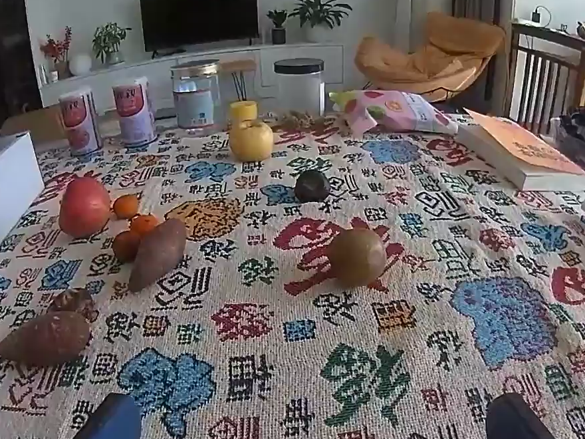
1. Do you think the orange seat seen at column 457, row 50 or the yellow apple seen at column 250, row 137 is closer to the camera? Answer in JSON.
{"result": "yellow apple"}
2. Tell me if the yellow apple seen at column 250, row 137 would slide into a 80 mm opening without touching the sides. Answer in JSON.
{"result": true}
3. Need to know the nearer one: the round fruit seen at column 84, row 203 or the book seen at column 520, row 157. Answer in JSON.
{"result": "round fruit"}
4. dist the orange seat seen at column 457, row 50 to the round fruit seen at column 84, row 203 (millimeters)? A rough figure will do. Answer in JSON.
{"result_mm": 2300}
